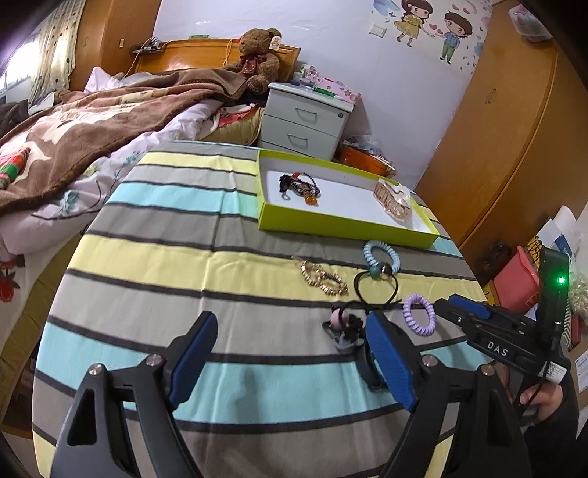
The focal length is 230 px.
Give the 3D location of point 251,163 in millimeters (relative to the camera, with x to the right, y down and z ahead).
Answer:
(-64, -146, 346)

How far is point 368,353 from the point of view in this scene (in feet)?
0.53

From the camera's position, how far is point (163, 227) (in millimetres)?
208

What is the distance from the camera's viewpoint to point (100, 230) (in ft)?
0.58

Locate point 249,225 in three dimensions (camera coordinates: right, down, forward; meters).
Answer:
(-0.045, -0.030, 0.244)

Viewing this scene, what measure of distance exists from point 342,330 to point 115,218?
10.15 inches

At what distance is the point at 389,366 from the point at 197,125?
0.76 metres

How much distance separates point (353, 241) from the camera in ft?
0.91

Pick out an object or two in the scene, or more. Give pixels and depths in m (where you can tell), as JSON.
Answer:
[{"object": "green-rimmed white tray", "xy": [331, 226], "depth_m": 0.253}, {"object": "brown blanket", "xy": [92, 121]}, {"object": "teddy bear", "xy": [257, 59], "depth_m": 0.864}, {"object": "grey nightstand", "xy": [305, 118], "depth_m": 0.917}, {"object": "purple coil tie", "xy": [419, 314]}]

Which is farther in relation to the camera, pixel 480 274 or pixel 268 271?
pixel 480 274

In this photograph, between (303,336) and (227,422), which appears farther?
(303,336)

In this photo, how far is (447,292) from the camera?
265mm

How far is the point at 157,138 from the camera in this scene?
1.498 feet

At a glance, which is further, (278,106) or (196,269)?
(278,106)

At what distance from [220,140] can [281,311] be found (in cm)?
82.4

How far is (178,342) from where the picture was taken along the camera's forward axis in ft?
0.28

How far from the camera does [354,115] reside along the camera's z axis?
48.05 inches

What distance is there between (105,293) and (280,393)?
0.16 meters
